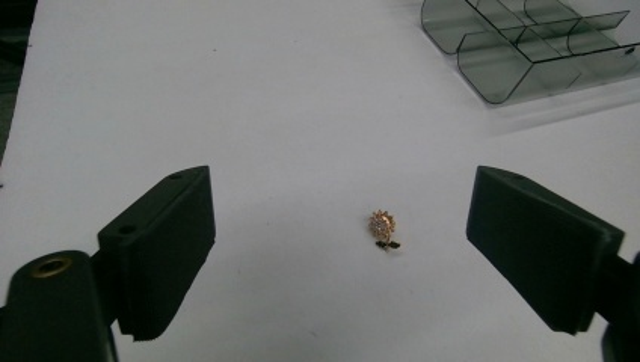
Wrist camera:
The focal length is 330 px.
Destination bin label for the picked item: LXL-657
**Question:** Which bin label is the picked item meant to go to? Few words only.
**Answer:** bin LXL-657

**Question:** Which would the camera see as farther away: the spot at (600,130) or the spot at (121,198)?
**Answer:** spot at (600,130)

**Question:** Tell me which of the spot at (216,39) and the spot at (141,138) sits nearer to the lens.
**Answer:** spot at (141,138)

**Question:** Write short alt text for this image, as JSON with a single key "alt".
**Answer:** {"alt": "Two dark gripper jaws on either side of a small gold ornament on a white surface, with a clear divided container at the top right"}

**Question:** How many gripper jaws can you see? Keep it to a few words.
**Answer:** two jaws

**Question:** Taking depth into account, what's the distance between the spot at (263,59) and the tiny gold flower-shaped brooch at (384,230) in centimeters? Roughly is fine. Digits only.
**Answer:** 16

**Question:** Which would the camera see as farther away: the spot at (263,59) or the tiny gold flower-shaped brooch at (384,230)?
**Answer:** spot at (263,59)

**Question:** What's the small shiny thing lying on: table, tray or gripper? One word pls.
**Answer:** table

